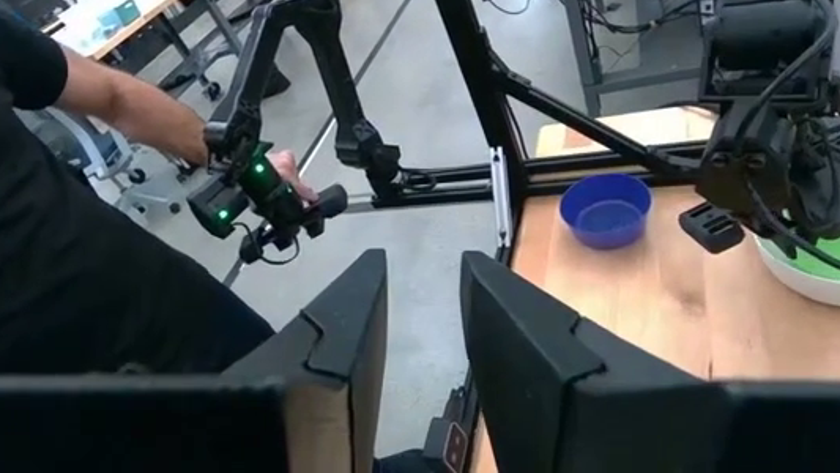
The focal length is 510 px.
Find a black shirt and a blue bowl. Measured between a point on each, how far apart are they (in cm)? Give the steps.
Black shirt: pixel (30, 286), depth ≈ 59.4 cm
Blue bowl: pixel (605, 205), depth ≈ 74.3 cm
Offset across the image ≈ 74.3 cm
Depth offset = 74.3 - 59.4 = 14.9 cm
Straight-line distance = √(offset across the image² + depth offset²) = √(74.3² + 14.9²) = 75.8 cm
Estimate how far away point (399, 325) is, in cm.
189.3
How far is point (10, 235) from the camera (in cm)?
58.0
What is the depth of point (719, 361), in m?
0.532
